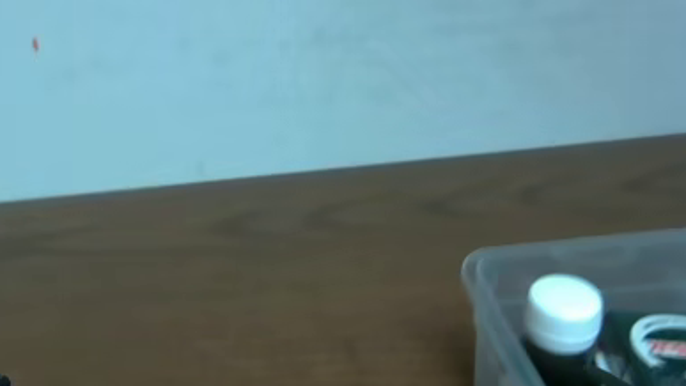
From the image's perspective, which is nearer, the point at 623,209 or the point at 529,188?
the point at 623,209

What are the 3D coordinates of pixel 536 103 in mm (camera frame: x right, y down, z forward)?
(203, -95, 642)

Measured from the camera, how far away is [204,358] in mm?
391

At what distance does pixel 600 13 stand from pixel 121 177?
52.4cm

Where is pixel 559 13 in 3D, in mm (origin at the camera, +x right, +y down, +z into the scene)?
(212, -179, 600)

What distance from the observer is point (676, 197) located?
0.570m

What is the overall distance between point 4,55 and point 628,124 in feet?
2.172

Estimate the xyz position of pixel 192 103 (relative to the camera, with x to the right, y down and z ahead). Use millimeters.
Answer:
(-157, -93, 585)

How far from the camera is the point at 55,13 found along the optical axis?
0.524 meters

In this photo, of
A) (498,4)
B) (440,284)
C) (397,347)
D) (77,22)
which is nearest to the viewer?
(397,347)

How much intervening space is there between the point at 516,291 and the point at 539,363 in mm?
75

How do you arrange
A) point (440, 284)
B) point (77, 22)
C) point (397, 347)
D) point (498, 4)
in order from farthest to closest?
point (498, 4) → point (77, 22) → point (440, 284) → point (397, 347)

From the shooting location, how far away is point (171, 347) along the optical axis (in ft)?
1.312

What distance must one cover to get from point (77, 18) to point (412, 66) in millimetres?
336

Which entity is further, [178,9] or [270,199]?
[270,199]

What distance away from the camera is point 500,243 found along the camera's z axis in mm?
508

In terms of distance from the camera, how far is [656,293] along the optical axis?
0.344 metres

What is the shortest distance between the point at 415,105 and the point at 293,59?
139mm

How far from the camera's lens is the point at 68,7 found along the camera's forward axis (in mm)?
524

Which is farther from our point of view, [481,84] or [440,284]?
[481,84]

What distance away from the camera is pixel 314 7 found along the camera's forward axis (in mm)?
560

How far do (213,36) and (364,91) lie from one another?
16.4 cm

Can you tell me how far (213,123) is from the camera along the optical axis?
59.8cm
